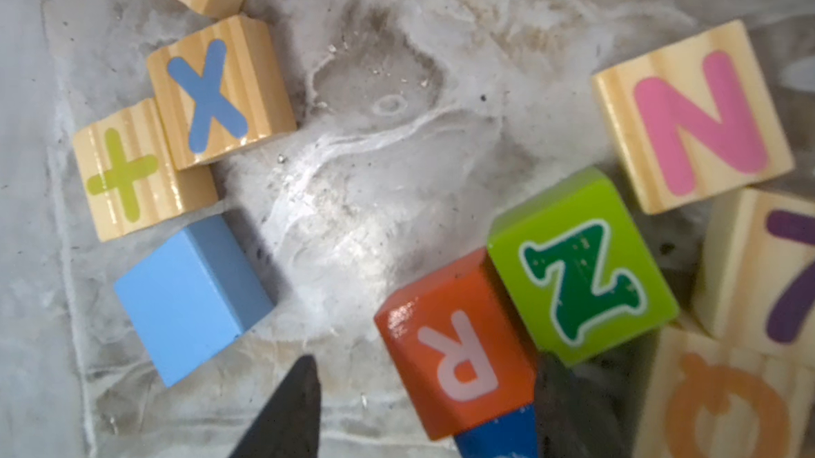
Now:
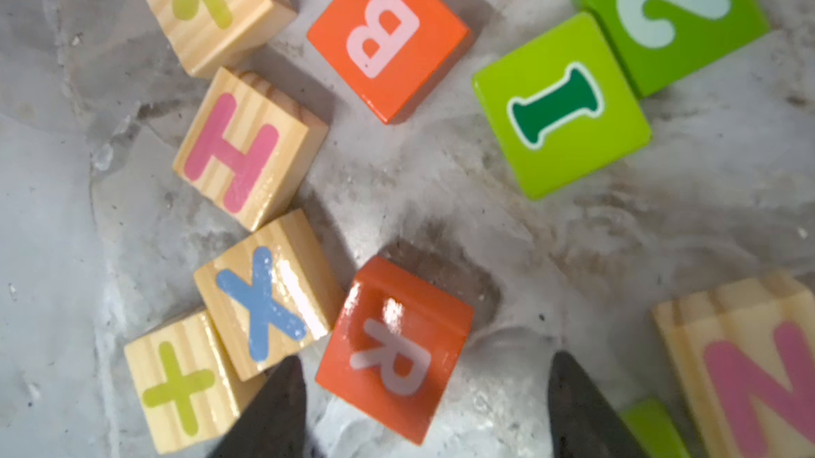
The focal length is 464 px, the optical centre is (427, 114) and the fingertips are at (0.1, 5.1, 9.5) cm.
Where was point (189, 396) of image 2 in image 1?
[132, 183]
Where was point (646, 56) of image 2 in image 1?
out of view
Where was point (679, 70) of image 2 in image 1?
out of view
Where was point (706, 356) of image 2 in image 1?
[636, 93]
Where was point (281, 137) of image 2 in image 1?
out of view
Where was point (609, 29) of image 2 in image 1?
out of view
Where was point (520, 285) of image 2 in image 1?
[463, 67]
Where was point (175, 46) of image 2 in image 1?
out of view
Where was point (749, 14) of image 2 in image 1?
out of view
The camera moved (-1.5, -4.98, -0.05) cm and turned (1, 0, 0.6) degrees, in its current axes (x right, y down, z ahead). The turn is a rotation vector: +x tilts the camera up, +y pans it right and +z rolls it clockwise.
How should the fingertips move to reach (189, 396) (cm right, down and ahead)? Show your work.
Same point in image 1: (132, 183)
Lens distortion: small
Corrected for the turn = (132, 183) rotated by (-1, 0, -0.6) degrees = (132, 194)
Disparity in y = 194 - 396 = -202 px
Pixels from centre = 194 - 114 = 80 px
Depth = (focal length * move down - pixels from centre * move ahead) / disparity = (464 * (-4.98) - 80 * (-0.05)) / (-202) = (-2310.72 - (-4)) / (-202) = -2306.72 / (-202) = 11.4 cm
Right of the camera: about -5.9 cm
Down from the camera: about 6.5 cm
Offset = (right, down, depth) - fingertips = (-5.9, 6.5, 11.4) - (0.1, 5.1, 9.5) = (-6.0, 1.4, 1.9) cm
Between the fingers? no
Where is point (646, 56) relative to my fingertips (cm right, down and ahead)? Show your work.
Same point in image 1: out of view, so can't triangulate
Depth: about 9.8 cm
Right of the camera = (x - centre x) * depth / focal length = (646 - 427) * 9.8 / 464 = 4.6 cm
Down from the camera = (y - centre y) * depth / focal length = (56 - 114) * 9.8 / 464 = -1.2 cm
Offset = (right, down, depth) - fingertips = (4.6, -1.2, 9.8) - (0.1, 5.1, 9.5) = (4.5, -6.3, 0.3) cm
Between the fingers? no
